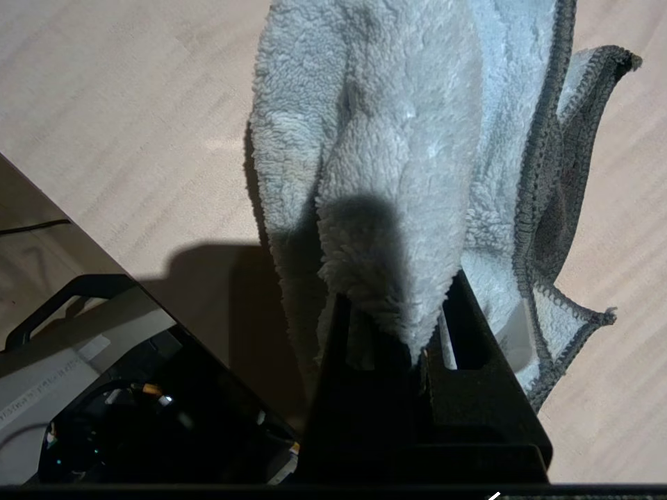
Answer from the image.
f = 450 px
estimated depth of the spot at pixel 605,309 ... 18 cm.
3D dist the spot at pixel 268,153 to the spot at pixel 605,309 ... 15 cm.
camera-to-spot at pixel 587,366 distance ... 18 cm.
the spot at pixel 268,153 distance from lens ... 12 cm.
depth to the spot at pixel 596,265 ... 18 cm.
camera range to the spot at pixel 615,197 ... 18 cm.
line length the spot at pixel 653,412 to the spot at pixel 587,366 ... 4 cm.
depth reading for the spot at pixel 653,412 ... 18 cm.
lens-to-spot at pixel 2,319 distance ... 105 cm.
